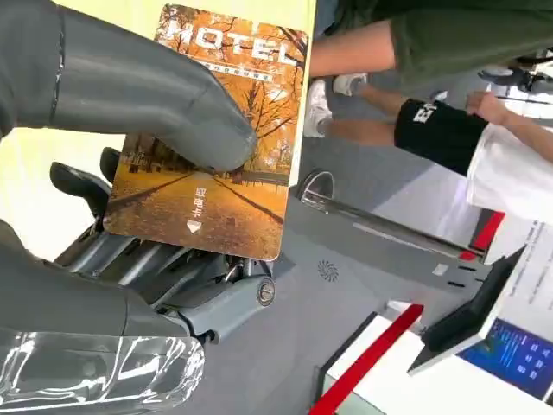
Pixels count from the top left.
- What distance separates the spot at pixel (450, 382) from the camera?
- around 3.19 m
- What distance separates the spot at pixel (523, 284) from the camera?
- around 7.46 m
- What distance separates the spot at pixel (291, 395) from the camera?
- around 2.97 m
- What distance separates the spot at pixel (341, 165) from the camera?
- around 2.44 m
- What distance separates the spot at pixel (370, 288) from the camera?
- around 1.34 m
